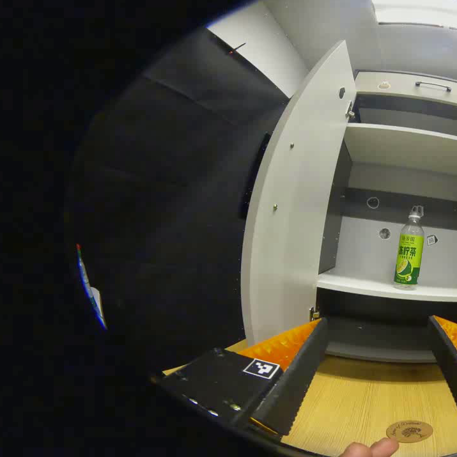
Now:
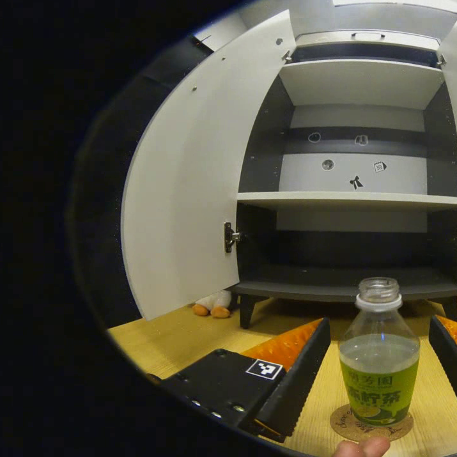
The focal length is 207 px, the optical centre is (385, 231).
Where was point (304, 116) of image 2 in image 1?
[363, 175]
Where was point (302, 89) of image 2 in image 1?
[362, 148]
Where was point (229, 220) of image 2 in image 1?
[312, 305]
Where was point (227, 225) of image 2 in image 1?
[311, 310]
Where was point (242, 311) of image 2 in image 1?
hidden
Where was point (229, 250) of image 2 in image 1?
hidden
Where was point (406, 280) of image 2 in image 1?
hidden
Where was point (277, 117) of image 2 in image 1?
[339, 183]
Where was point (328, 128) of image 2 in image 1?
[387, 193]
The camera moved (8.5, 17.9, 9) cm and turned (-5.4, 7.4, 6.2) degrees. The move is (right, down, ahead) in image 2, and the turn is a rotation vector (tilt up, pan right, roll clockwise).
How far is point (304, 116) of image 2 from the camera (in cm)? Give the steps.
Same point in image 1: (363, 175)
Lens distortion: too large to triangulate
Depth ≈ 56.2 cm
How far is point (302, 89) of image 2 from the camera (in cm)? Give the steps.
Same point in image 1: (362, 148)
Lens distortion: too large to triangulate
Depth ≈ 45.8 cm
